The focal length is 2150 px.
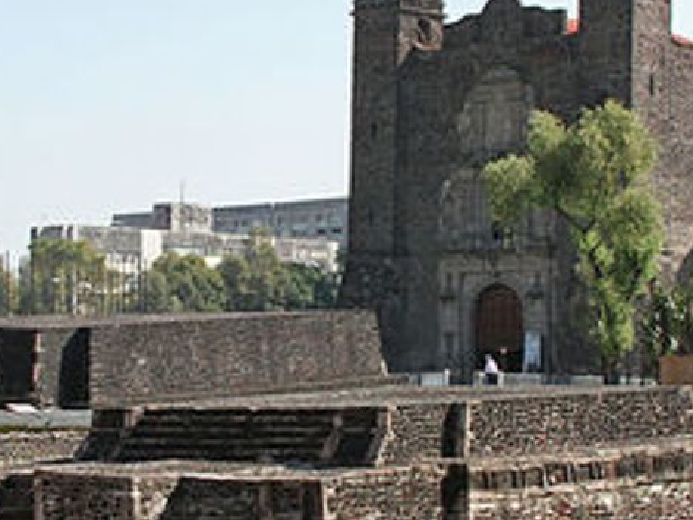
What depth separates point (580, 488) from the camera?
89.8ft

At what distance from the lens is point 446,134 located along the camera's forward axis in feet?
221

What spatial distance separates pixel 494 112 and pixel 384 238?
5.61 m

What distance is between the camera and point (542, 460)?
2681 cm

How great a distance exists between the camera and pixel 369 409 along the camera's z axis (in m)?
25.9

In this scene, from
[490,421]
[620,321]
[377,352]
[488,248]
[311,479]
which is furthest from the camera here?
[488,248]

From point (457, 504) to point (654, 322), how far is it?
31.6 meters

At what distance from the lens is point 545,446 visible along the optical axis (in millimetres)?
28316

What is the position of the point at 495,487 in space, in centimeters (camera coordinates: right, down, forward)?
(179, 272, 2583)

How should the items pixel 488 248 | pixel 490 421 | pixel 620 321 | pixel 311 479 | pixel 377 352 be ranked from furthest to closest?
pixel 488 248
pixel 620 321
pixel 377 352
pixel 490 421
pixel 311 479

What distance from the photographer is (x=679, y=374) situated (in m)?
48.9

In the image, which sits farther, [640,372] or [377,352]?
[640,372]

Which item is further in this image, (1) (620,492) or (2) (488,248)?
(2) (488,248)

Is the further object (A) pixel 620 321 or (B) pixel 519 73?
(B) pixel 519 73

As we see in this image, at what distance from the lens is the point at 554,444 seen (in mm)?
28537

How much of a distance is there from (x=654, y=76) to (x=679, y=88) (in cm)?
137

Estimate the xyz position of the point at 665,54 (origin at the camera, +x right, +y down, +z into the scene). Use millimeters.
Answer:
(9356, -6010, 63232)

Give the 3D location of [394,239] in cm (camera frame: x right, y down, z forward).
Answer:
(153, -65, 6816)

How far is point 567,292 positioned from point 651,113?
573 cm

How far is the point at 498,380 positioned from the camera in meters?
54.0

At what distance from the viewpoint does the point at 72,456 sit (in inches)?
1117

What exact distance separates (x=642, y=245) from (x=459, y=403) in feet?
94.5

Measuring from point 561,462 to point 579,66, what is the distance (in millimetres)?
37460
